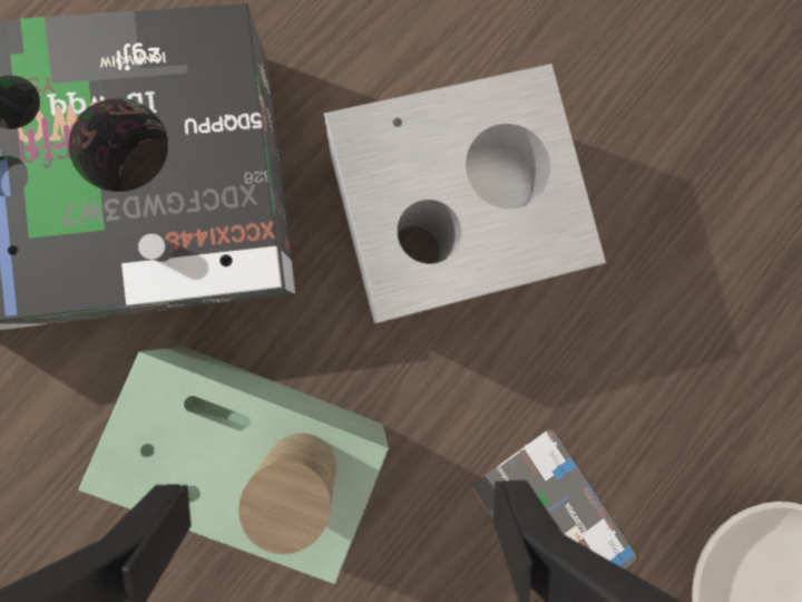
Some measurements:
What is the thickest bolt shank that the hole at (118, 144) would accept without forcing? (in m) Approximately 0.041 meters.
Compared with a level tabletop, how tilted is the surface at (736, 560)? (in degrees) Approximately 0 deg.
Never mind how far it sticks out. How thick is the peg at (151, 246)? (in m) Approximately 0.010 meters.
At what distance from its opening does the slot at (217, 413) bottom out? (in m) Approximately 0.010 meters.
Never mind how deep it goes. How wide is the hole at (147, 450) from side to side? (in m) Approximately 0.006 meters.
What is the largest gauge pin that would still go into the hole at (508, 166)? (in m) Approximately 0.038 meters.
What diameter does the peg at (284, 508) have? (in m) Approximately 0.030 meters.
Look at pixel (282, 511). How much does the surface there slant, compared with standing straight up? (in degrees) Approximately 90 deg.
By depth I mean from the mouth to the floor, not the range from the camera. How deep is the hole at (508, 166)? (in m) Approximately 0.024 meters.
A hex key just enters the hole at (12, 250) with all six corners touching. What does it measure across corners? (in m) Approximately 0.004 meters.
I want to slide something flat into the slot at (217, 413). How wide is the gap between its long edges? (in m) Approximately 0.007 meters.
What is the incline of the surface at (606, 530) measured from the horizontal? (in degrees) Approximately 0 deg.
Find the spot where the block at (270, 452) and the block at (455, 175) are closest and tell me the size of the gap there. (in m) Approximately 0.048 meters.
